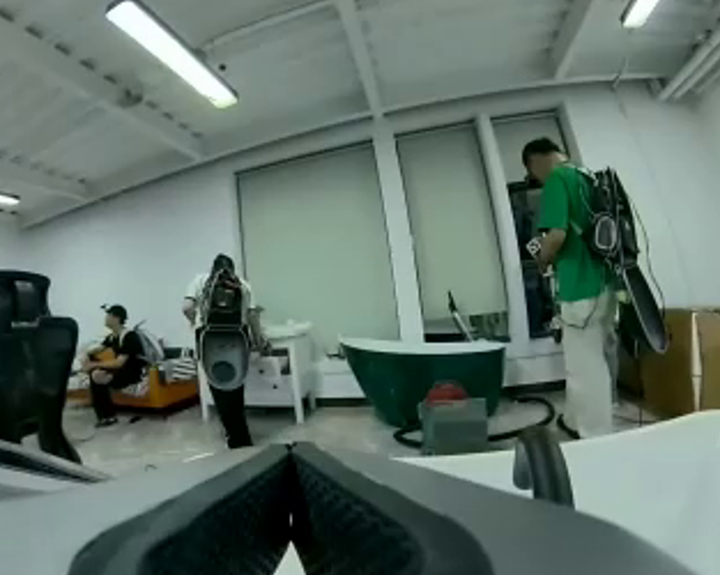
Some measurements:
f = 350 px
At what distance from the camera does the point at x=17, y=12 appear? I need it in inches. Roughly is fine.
43
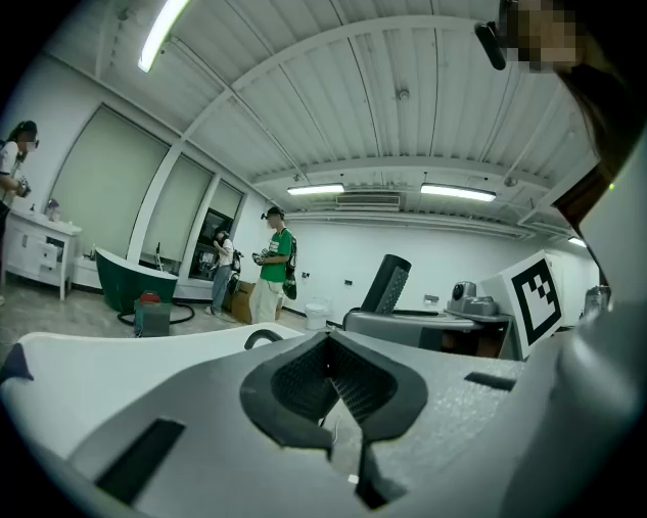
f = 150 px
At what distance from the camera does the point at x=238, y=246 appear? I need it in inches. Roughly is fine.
131
